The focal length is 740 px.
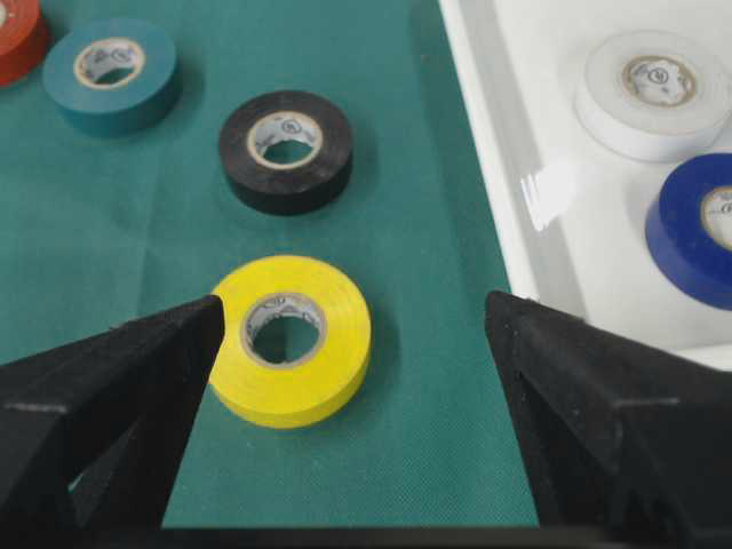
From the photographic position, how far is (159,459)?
0.433ft

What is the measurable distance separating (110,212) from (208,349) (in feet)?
0.876

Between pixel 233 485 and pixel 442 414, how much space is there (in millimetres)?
93

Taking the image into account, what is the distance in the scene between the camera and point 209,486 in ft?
1.067

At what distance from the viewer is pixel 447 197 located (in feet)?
1.263

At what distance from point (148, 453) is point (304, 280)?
212 mm

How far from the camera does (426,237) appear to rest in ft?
1.229

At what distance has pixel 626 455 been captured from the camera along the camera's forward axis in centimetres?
9.0

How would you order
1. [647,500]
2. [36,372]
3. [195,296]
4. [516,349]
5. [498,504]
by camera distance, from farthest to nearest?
[195,296]
[498,504]
[516,349]
[36,372]
[647,500]

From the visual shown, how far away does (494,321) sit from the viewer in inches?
5.97

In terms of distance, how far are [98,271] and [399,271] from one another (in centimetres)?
14.9

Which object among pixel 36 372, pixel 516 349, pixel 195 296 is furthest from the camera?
pixel 195 296

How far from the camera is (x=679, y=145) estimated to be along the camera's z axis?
0.368m

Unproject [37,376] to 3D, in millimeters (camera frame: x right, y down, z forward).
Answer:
(-39, 13, 109)

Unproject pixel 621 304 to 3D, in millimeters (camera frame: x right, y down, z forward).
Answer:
(139, 9, 344)

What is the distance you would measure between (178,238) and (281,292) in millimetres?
79

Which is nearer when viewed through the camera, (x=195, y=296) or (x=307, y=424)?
(x=307, y=424)

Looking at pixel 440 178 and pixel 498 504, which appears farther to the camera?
pixel 440 178

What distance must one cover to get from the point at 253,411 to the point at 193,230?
11.6 cm

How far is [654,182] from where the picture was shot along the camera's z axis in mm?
374

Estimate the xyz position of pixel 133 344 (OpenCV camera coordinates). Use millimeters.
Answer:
(-29, 10, 123)

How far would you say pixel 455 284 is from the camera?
0.360 metres

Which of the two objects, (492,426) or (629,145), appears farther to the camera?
(629,145)
